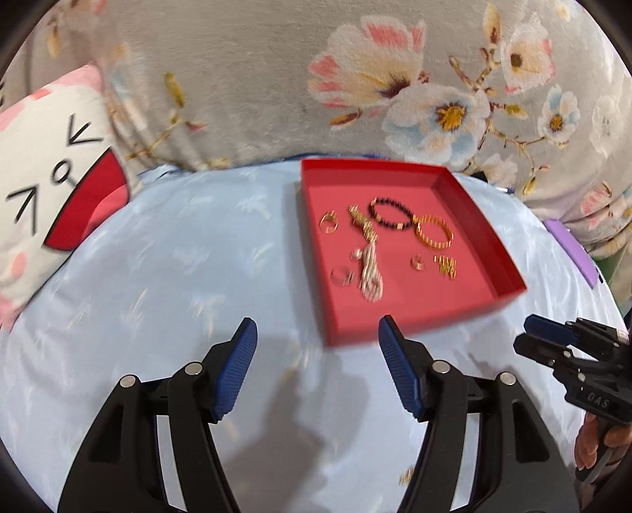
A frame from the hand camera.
Prompt: From where this photo was taken, how far away is the point at x=444, y=261? In inches, please. A rough figure will do. Write numbers in words.
Response: eleven inches

Prompt: Based on this photo, what's the distance between the point at x=302, y=62 and the point at x=431, y=441? In inches, please. A rough figure will do. Write numbers in words.
Response: sixteen inches

Prompt: Which is farther away in this picture, the point at x=302, y=62 or the point at x=283, y=165?
Response: the point at x=283, y=165

